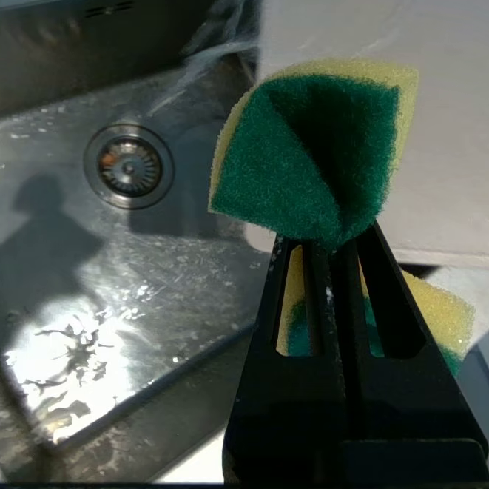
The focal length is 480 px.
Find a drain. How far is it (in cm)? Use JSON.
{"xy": [126, 158], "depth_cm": 65.8}
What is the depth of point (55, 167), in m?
0.612
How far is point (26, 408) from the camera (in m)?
0.530
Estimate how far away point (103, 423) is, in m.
0.558
